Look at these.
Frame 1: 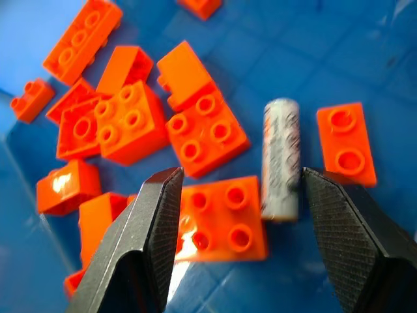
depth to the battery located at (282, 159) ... 9.9 cm.
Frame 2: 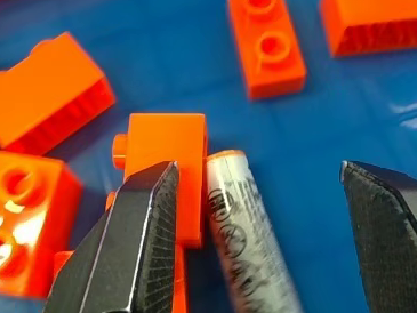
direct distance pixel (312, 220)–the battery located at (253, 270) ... 2.4 cm.
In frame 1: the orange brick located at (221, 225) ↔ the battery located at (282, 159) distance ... 3.5 cm.
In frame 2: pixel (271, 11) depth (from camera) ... 13.3 cm.
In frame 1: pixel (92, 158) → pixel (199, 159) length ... 7.3 cm.
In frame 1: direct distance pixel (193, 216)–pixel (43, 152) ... 12.4 cm.
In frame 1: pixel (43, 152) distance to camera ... 16.8 cm.
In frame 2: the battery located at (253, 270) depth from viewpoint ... 11.2 cm.
